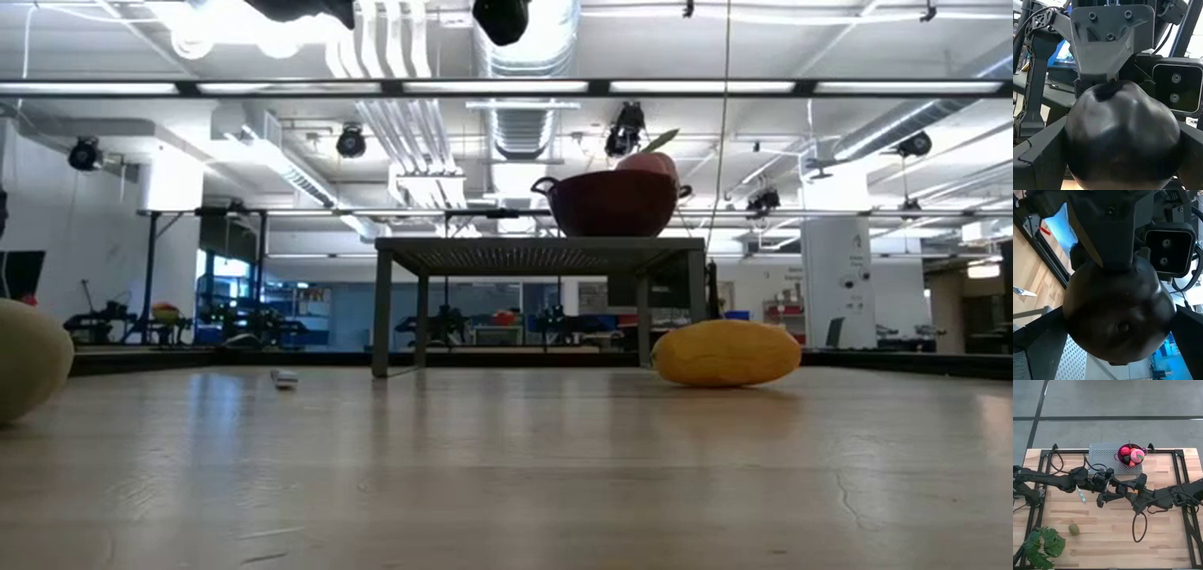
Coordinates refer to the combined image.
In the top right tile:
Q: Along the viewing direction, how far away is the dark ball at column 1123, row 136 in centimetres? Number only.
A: 7.3
